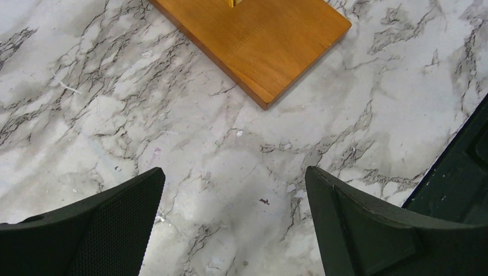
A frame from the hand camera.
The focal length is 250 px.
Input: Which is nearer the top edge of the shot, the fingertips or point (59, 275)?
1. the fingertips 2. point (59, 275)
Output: 1. the fingertips
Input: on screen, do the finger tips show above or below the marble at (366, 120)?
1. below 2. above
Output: 1. below
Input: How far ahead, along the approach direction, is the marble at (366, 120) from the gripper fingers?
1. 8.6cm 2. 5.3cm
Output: 1. 8.6cm
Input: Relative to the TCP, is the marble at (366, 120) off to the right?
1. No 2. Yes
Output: 2. Yes
